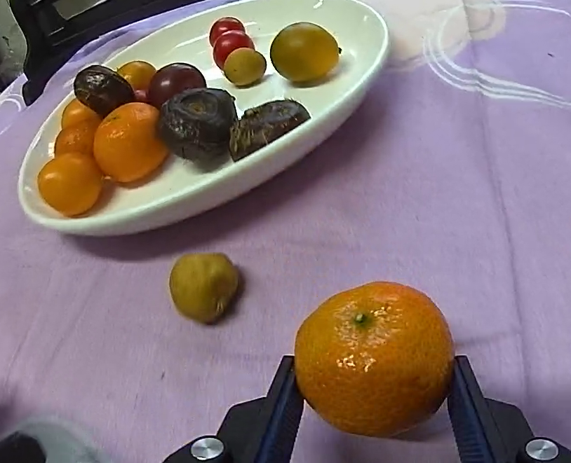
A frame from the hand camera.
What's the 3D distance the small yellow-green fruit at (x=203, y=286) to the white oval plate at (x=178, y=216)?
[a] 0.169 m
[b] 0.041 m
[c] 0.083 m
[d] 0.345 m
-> b
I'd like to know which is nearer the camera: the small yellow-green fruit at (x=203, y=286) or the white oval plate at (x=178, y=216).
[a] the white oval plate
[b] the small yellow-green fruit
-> b
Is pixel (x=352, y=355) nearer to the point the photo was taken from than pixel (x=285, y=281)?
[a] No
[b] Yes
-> b
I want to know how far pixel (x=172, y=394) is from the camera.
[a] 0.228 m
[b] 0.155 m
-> b
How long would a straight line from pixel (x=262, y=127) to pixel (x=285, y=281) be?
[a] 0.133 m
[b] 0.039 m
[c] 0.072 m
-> c
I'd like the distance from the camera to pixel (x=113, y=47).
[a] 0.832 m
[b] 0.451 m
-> b
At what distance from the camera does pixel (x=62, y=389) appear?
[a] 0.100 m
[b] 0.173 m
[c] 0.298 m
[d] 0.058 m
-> b
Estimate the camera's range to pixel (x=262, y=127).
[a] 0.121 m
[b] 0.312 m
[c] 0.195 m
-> c
